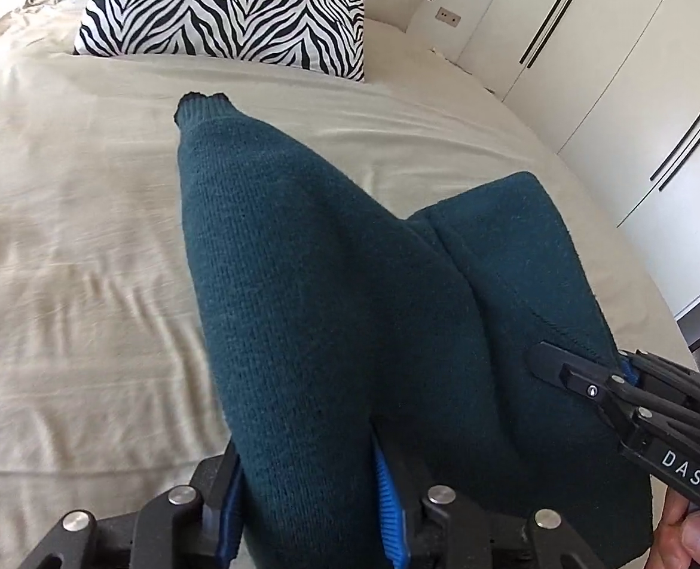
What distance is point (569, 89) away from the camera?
148.5 centimetres

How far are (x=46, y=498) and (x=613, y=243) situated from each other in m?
1.08

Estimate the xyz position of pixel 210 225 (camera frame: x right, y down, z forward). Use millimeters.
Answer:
(-50, -22, 125)

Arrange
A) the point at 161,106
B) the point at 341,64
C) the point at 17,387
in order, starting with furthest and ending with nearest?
the point at 341,64 > the point at 161,106 > the point at 17,387

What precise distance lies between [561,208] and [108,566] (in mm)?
842

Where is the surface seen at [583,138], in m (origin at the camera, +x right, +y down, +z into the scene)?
(1.206, -0.778, 1.506)

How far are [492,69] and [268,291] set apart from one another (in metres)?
2.36

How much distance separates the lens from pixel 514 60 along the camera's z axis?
1697 mm

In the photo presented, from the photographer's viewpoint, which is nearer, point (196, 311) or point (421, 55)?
point (196, 311)

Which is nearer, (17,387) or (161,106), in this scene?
(17,387)

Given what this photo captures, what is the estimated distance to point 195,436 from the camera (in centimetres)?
17.9

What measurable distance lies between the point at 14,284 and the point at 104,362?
0.341 ft

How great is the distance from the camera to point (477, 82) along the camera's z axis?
4.135 ft

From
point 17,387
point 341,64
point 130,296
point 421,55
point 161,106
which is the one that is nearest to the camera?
point 17,387

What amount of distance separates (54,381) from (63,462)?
0.05m

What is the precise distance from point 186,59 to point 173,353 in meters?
0.59

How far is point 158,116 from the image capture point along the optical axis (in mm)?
368

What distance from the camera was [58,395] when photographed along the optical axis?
156mm

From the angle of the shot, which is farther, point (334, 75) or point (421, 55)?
point (421, 55)

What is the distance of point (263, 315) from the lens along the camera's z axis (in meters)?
0.11

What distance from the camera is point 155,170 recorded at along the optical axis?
1.000 feet

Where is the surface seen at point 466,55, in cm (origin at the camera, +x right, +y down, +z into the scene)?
(78.1, -148.9, 195.3)

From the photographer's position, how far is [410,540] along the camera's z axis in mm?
62
